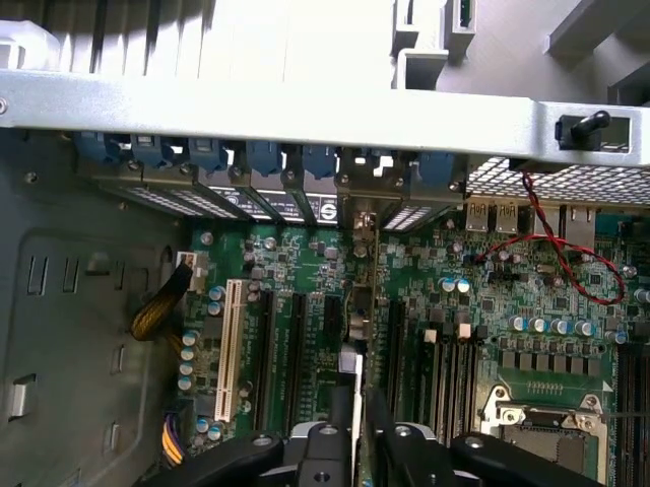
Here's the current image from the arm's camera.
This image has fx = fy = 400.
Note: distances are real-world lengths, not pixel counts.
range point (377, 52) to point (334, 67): 3 cm
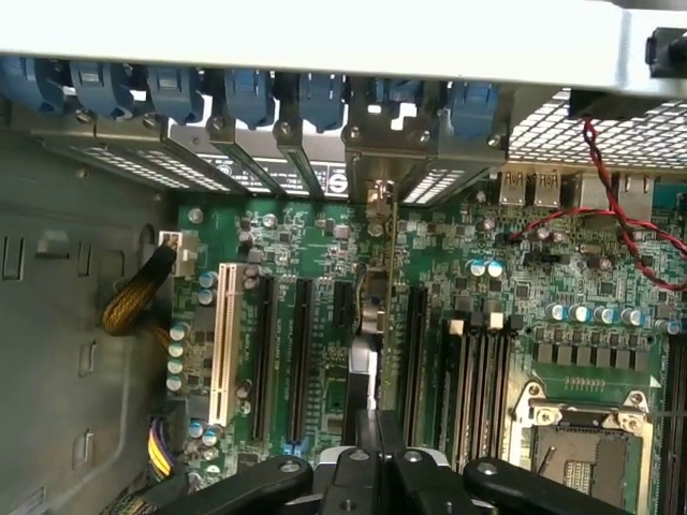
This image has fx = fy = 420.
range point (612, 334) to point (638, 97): 18 cm
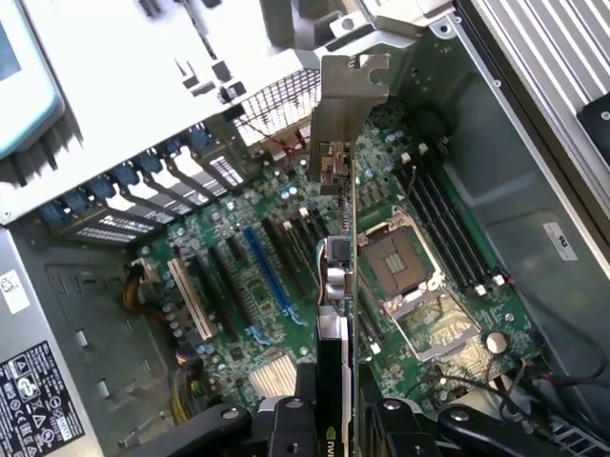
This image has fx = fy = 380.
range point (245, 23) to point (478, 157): 31 cm
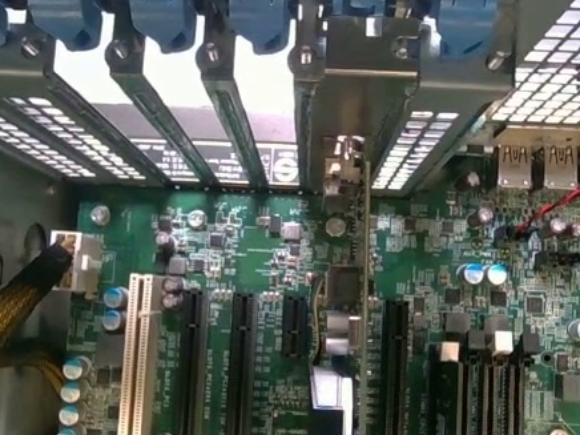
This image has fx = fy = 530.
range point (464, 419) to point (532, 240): 8 cm
